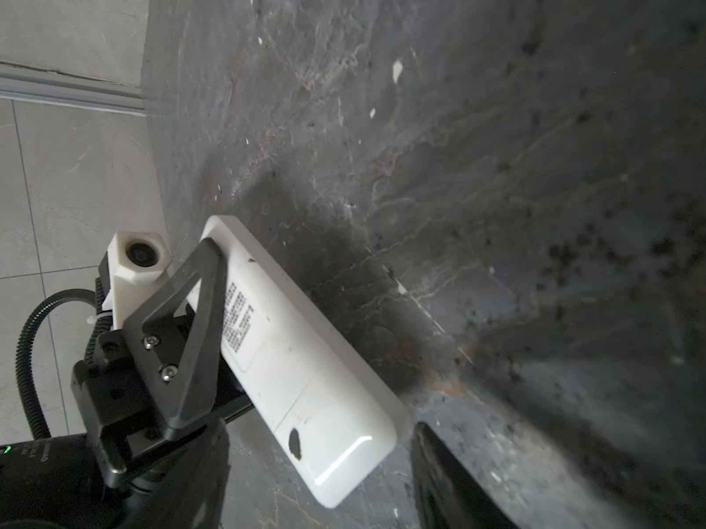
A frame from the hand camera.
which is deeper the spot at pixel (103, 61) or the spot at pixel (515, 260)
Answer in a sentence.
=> My answer is the spot at pixel (103, 61).
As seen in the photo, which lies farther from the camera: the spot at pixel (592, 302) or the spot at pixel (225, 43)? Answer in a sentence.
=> The spot at pixel (225, 43) is further away.
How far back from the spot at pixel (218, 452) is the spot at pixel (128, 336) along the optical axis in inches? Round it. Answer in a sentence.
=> It's 3 inches deeper.
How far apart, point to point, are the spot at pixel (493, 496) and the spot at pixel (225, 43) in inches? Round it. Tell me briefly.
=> Roughly 11 inches in a straight line.
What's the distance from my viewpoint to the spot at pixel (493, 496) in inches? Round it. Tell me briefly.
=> Maybe 4 inches.
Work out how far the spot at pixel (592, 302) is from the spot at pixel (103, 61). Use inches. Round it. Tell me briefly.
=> Somewhere around 26 inches.
